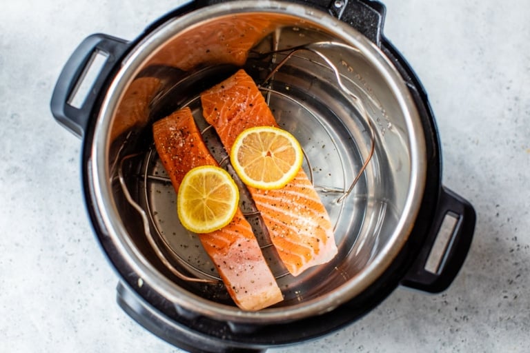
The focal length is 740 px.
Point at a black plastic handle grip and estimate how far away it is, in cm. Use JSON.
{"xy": [76, 75], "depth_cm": 55.1}
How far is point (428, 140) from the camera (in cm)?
55.4
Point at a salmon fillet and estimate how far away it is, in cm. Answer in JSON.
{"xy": [278, 205], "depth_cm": 63.4}
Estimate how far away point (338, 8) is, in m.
0.549
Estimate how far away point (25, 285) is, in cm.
66.4
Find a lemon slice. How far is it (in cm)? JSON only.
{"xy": [266, 157], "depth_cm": 62.1}
